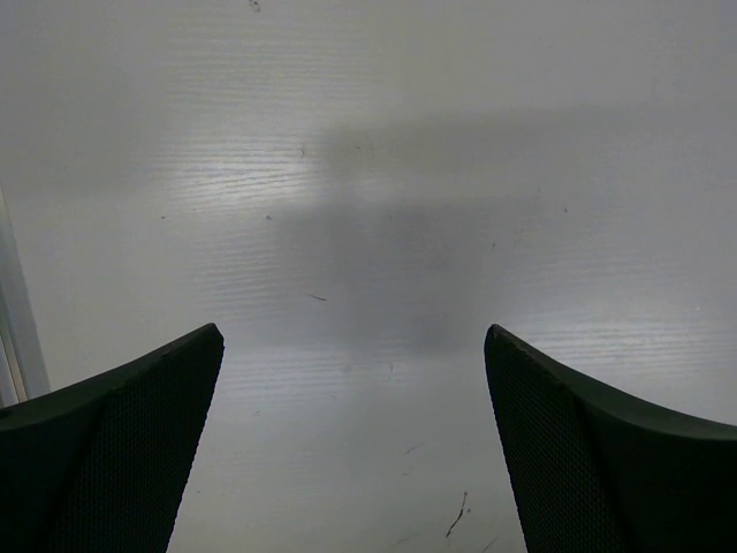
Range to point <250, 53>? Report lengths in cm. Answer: 25.0 centimeters
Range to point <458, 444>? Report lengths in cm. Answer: 31.7 centimeters
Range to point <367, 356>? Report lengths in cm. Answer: 29.6 centimeters
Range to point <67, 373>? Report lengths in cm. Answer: 28.4 centimeters
